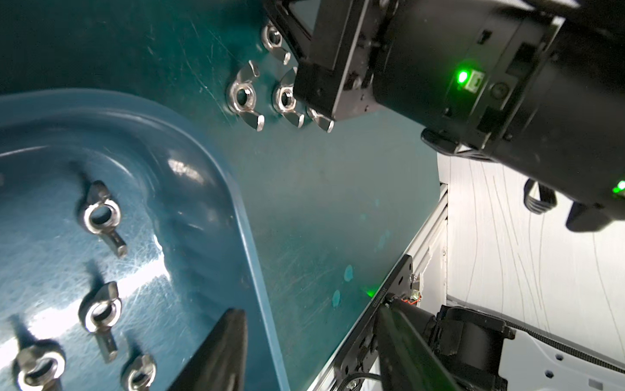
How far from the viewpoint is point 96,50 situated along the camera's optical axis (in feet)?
0.406

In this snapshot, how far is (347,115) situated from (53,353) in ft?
0.532

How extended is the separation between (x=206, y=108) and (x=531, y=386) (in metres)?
0.374

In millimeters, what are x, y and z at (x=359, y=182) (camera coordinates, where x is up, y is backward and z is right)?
(14, -313, 50)

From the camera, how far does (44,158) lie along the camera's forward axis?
0.117 metres

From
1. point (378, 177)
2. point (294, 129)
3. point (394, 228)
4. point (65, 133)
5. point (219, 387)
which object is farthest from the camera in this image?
point (394, 228)

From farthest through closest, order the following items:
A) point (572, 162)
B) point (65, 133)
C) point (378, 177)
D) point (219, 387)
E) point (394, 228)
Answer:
1. point (394, 228)
2. point (378, 177)
3. point (65, 133)
4. point (572, 162)
5. point (219, 387)

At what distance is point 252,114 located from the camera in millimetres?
186

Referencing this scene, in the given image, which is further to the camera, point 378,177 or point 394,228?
point 394,228

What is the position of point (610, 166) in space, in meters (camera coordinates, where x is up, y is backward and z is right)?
(0.009, -0.093, 0.097)

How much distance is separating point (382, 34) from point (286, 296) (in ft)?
0.659

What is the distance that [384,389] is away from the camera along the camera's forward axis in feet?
0.306

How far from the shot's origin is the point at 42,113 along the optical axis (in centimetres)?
7.2

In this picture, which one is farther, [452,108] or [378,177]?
[378,177]

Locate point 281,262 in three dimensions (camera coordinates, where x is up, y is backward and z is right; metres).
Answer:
(-0.049, -0.240, -0.025)

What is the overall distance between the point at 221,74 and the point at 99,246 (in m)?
0.105

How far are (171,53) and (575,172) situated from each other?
0.599 feet

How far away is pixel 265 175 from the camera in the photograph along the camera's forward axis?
211 millimetres

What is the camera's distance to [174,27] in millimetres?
146

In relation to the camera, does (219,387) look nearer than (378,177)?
Yes

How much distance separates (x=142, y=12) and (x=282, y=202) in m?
0.142

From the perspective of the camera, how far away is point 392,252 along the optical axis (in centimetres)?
40.9

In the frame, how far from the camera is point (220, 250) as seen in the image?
0.140 m
